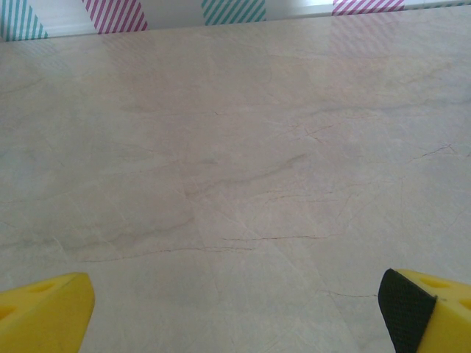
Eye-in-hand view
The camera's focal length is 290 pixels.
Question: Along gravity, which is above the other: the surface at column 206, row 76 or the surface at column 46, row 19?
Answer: The surface at column 46, row 19.

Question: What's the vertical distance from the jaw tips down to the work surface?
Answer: ~7.1 centimetres.

